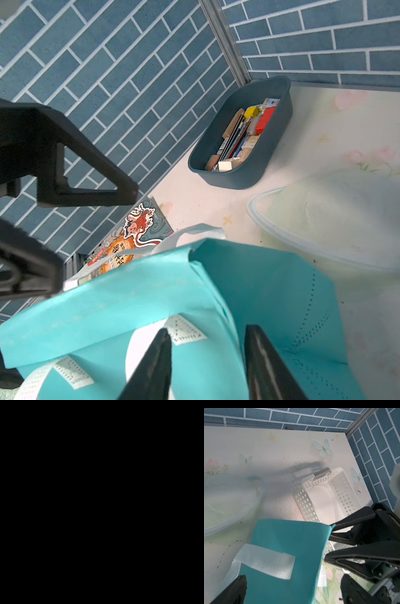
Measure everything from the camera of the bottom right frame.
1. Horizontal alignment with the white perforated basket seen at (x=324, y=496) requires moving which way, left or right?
right
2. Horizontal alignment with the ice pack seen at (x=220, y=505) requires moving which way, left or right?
left
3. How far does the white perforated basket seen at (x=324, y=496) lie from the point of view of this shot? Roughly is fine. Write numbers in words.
eighteen inches
